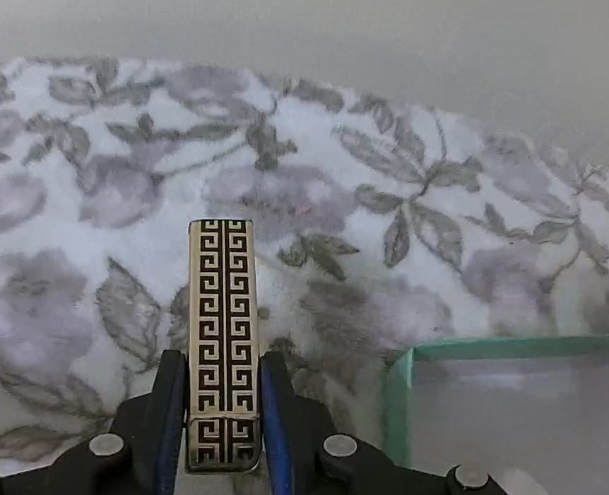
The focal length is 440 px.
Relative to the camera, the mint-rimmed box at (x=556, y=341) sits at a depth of 16 centimeters.
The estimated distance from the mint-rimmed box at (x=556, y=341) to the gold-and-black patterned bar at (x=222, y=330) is 14 centimeters.
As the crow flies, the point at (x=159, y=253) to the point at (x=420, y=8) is 24 centimeters.
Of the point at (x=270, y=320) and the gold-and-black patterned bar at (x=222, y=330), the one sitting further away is the point at (x=270, y=320).
